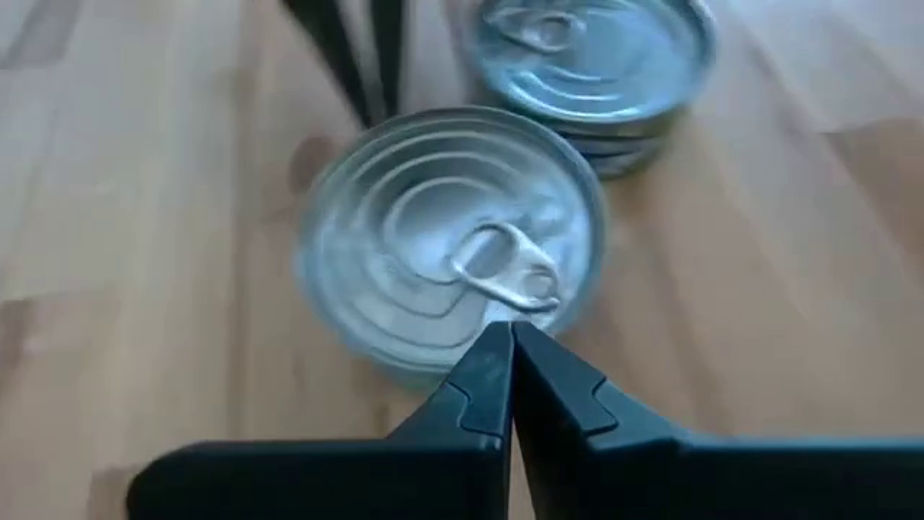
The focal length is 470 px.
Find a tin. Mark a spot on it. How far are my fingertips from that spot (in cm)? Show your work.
Where the fingertips would meet: at (518, 343), depth ≈ 10.9 cm
Tin: at (454, 230), depth ≈ 13.2 cm
Forward = object depth - fingertip depth = 13.2 - 10.9 = 2.3 cm
Right of the fingertips ≈ -1.6 cm
Down from the fingertips ≈ -2.8 cm
Total distance = sqrt(forward^2 + right^2 + down^2) = sqrt(2.3^2 + (-1.6)^2 + (-2.8)^2) = 4.0 cm
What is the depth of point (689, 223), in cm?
16.5
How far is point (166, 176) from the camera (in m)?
0.18
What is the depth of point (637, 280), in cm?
15.6
